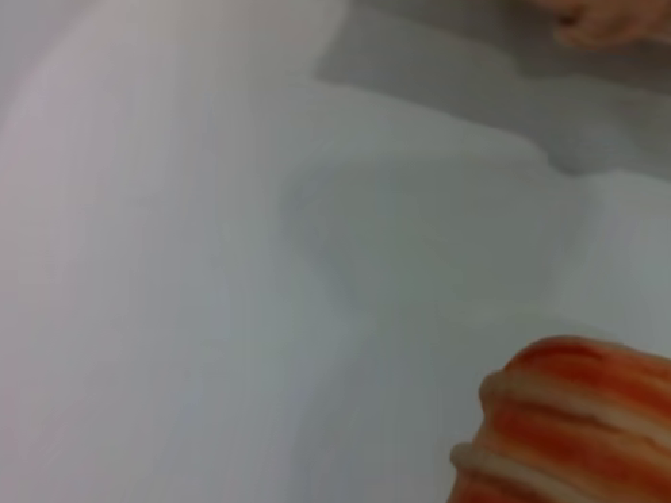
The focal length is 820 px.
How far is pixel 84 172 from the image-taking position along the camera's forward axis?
303 millimetres

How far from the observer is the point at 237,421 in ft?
0.81

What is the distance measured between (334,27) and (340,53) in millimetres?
14

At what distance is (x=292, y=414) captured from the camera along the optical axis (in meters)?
0.25

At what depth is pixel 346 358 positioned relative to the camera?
254 millimetres

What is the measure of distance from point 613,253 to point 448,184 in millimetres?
60

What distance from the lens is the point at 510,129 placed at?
0.952 ft

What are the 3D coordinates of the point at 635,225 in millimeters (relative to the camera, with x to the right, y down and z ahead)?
(98, -9, 264)

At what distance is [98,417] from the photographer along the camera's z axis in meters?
0.25

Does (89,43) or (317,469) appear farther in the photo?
(89,43)

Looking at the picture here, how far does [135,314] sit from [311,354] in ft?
0.20

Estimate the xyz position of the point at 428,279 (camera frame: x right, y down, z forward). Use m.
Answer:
(0.030, 0.009, 0.265)

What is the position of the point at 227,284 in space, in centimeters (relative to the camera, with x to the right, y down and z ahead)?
(-3.5, 1.1, 27.2)

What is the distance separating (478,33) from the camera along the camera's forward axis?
1.036 feet

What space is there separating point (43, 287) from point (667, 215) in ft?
0.68

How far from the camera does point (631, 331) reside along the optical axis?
9.70 inches

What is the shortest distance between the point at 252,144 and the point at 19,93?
0.10 meters

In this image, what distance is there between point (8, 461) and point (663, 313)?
0.666 ft

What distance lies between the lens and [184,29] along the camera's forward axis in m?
0.33

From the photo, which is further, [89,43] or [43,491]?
[89,43]
